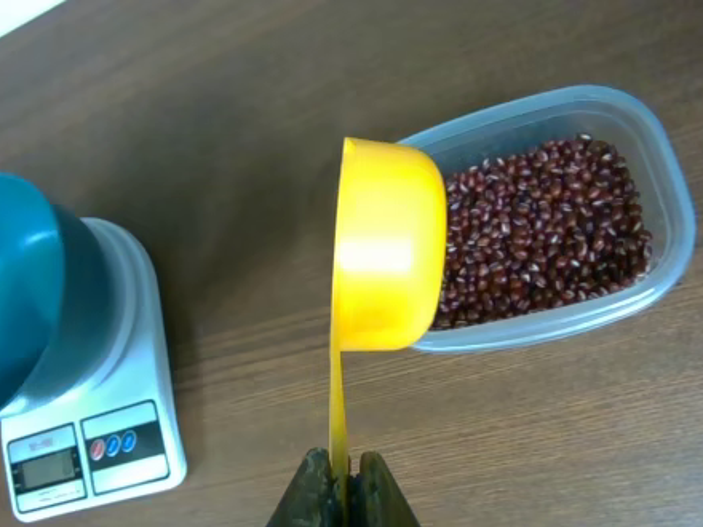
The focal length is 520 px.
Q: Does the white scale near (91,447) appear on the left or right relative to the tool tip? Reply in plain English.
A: With respect to the fingers, the white scale near (91,447) is located on the left.
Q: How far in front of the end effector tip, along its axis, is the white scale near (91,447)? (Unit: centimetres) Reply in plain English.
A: The white scale near (91,447) lies ahead of the gripper tips, along the gripper axis, by 22.0cm.
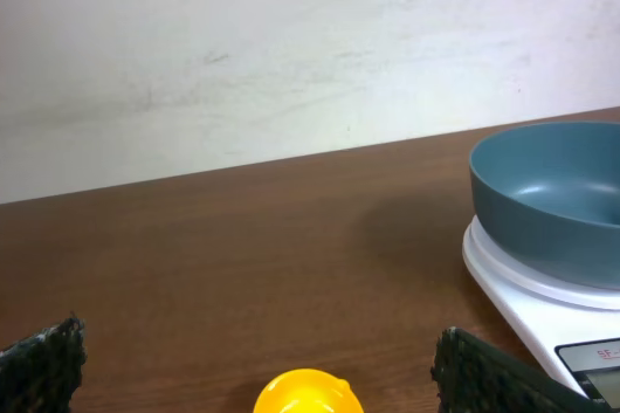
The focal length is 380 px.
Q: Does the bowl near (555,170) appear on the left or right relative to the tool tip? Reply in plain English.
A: With respect to the fingers, the bowl near (555,170) is located on the right.
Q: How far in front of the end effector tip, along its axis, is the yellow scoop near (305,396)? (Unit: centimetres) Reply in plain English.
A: The yellow scoop near (305,396) lies ahead of the gripper tips, along the gripper axis, by 9.4cm.
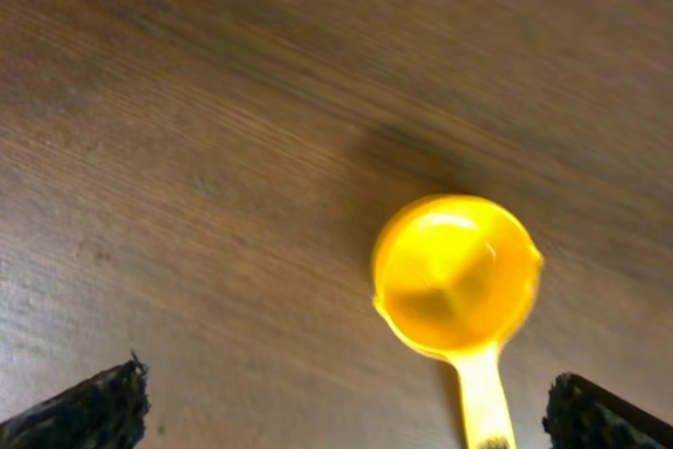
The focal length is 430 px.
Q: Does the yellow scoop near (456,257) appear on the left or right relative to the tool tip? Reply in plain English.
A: With respect to the fingers, the yellow scoop near (456,257) is located on the right.
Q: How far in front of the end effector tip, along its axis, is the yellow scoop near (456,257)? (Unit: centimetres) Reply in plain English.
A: The yellow scoop near (456,257) lies ahead of the gripper tips, along the gripper axis, by 10.4cm.
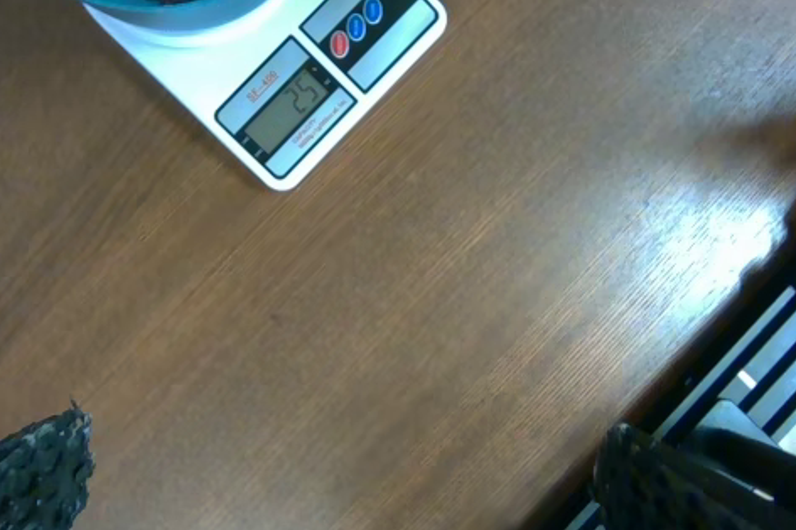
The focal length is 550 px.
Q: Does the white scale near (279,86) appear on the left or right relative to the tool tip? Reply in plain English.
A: With respect to the fingers, the white scale near (279,86) is located on the left.
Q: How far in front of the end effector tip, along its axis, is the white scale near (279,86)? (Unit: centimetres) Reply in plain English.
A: The white scale near (279,86) lies ahead of the gripper tips, along the gripper axis, by 26.6cm.
